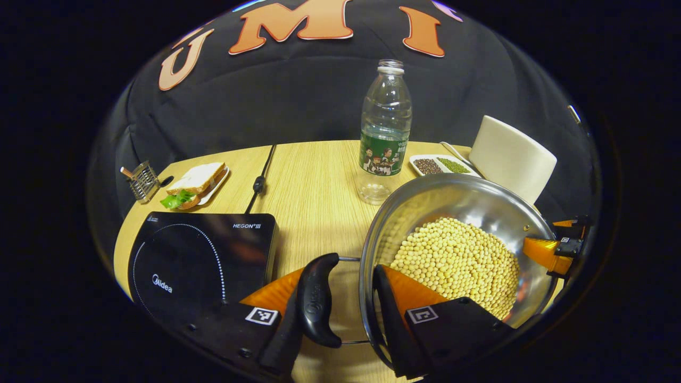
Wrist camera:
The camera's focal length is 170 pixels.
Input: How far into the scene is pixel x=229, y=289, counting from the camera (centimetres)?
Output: 9.9
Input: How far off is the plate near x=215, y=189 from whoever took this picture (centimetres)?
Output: 26.8
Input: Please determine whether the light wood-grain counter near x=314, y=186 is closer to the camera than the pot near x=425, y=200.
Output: no
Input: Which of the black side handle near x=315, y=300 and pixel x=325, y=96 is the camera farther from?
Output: pixel x=325, y=96
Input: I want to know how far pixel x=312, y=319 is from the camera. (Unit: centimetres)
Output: 6.9
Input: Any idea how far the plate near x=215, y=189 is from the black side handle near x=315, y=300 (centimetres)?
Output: 30.6
